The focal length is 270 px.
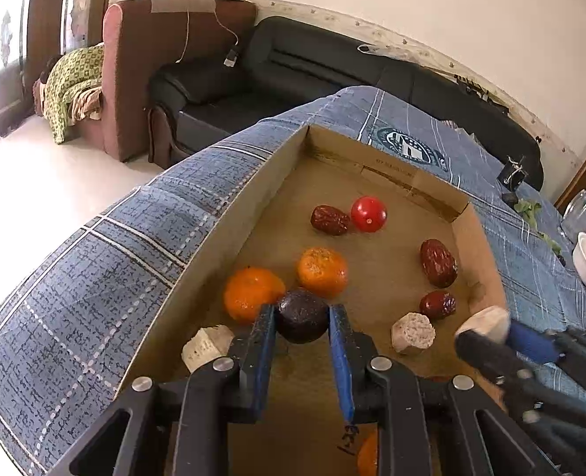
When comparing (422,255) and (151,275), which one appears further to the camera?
(422,255)

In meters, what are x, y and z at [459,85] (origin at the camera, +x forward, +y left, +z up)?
(1.056, -0.858, 0.806)

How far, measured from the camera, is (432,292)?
17.1 cm

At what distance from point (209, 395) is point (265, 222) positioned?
144 millimetres

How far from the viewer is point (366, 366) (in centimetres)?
7.6

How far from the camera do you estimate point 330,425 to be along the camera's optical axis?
4.38 inches

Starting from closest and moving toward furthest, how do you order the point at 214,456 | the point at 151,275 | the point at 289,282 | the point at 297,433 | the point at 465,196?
the point at 214,456 → the point at 297,433 → the point at 151,275 → the point at 289,282 → the point at 465,196

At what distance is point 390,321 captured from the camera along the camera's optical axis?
0.163 m

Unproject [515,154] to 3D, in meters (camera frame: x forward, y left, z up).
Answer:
(1.018, -1.157, 0.446)

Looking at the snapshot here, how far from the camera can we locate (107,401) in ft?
0.293

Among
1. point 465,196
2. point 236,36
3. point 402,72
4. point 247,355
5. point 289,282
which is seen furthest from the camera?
point 236,36

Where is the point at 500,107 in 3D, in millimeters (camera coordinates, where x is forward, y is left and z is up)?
(1023, -1121, 721)

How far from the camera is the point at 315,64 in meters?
1.226

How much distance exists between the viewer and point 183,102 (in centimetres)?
105.8

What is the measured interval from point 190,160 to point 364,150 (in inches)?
6.81

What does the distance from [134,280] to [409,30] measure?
5.549 ft

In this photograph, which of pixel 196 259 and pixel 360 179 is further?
pixel 360 179

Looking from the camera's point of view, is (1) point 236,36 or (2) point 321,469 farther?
(1) point 236,36

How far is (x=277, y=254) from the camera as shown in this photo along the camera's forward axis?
0.180 meters

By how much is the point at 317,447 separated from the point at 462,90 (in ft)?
5.029

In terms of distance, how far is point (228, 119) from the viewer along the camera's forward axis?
3.487 feet

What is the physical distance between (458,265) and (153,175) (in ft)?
4.747

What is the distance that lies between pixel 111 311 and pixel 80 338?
0.025 meters
